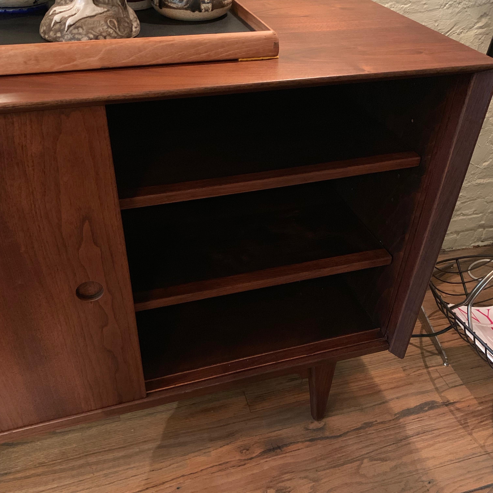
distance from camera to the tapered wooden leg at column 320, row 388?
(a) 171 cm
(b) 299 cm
(a) 171 cm
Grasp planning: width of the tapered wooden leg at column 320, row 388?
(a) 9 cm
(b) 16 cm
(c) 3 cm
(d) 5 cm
(d) 5 cm
